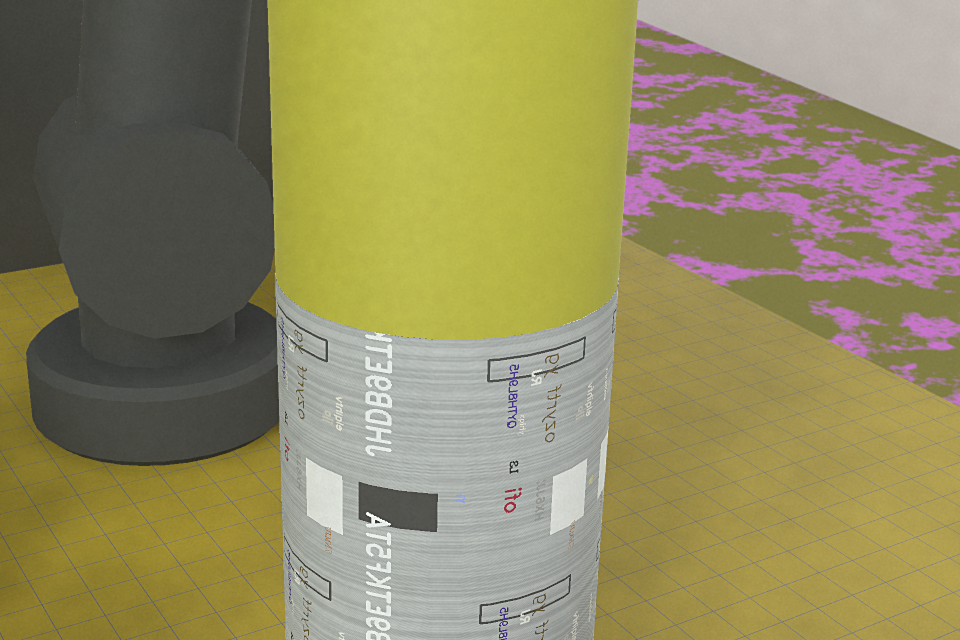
**How far back from the lens is point <343, 401>?**
13.7in

**Check which of point <537, 562> and point <475, 143> is farther from the camera.**
point <537, 562>

**How far into the scene is point <262, 413>, counting from the camera?**
23.9in

**Camera-to-point <447, 190> range?**
12.6in

**How far is point <447, 190> to point <262, 413>?**
12.1in

**At what distance from the camera does point <870, 158> appear?**
140.6in

